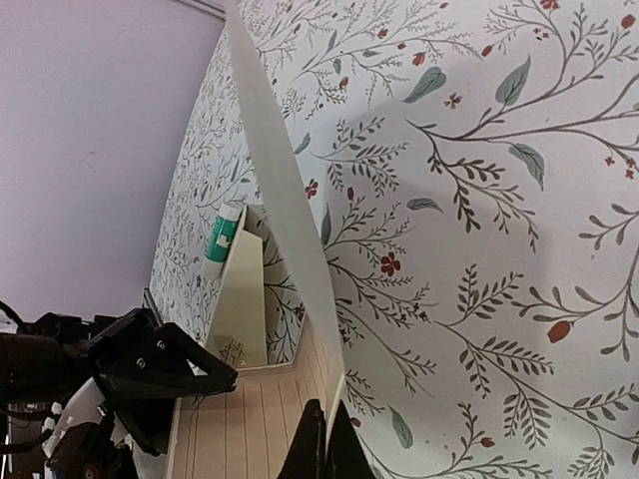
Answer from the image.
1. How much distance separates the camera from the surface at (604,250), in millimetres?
It's roughly 103 mm from the lens.
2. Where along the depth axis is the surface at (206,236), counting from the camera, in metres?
I'd estimate 0.450 m.
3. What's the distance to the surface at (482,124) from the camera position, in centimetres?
15.8 cm, roughly.
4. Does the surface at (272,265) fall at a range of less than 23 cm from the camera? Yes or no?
No
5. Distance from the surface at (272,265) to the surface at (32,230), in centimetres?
Approximately 67.7 cm.
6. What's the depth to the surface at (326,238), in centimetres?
That's 24.2 cm.
